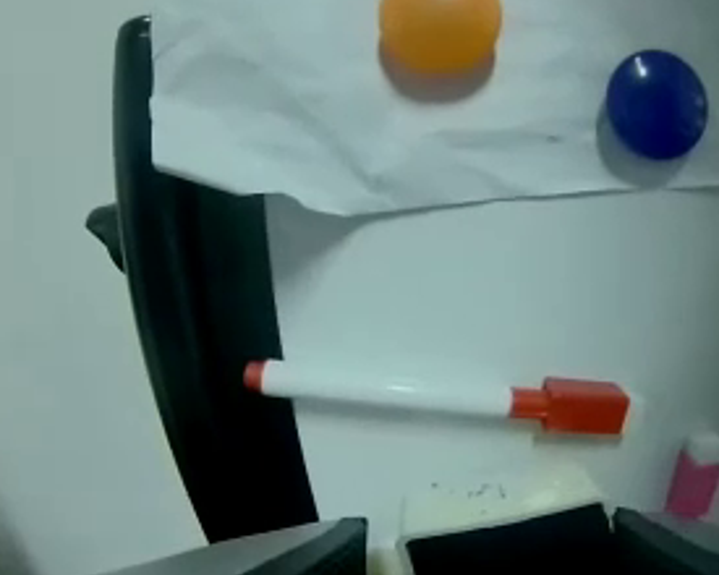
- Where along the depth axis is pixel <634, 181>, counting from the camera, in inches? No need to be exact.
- ~3in.
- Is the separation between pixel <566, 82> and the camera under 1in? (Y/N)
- N.
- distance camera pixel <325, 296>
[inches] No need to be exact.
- ~5in.
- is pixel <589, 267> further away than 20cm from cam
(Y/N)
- N.
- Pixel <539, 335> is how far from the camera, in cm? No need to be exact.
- ~10cm.
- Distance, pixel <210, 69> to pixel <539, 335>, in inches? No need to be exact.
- ~4in.
